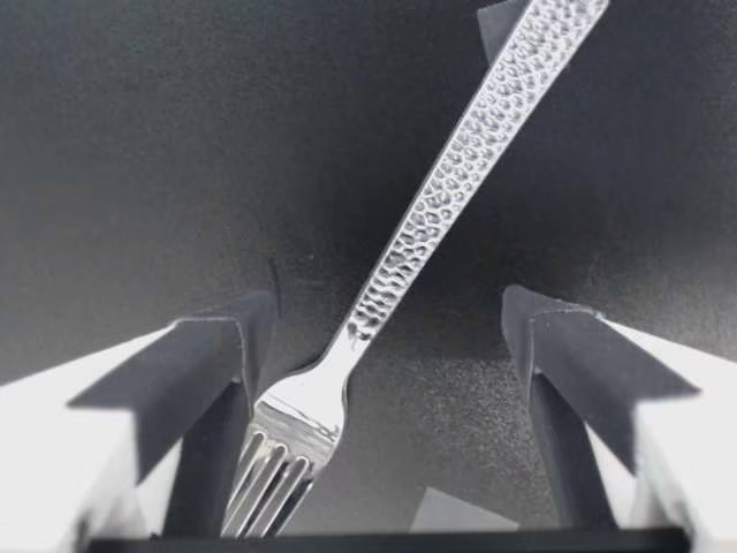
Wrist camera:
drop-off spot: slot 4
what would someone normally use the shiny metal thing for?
picking up and eating food
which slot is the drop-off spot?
the drop-off spot is slot 4.
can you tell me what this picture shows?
a silver fork with a textured handle lies diagonally on a dark surface, with two gripper fingers in view at the lower left and right.
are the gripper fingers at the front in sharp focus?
not entirely, the parts of the fingers nearest the camera look blurry.
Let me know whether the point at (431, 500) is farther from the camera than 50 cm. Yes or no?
no
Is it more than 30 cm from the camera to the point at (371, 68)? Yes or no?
no
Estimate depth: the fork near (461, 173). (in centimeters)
18
